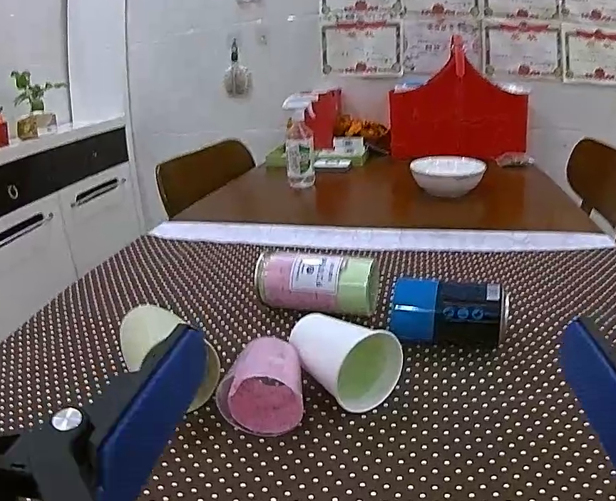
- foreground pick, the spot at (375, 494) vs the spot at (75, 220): the spot at (375, 494)
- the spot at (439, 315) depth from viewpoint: 40.5 cm
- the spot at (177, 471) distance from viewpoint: 31.2 cm
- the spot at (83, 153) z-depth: 147.4 cm
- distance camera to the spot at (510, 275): 55.6 cm
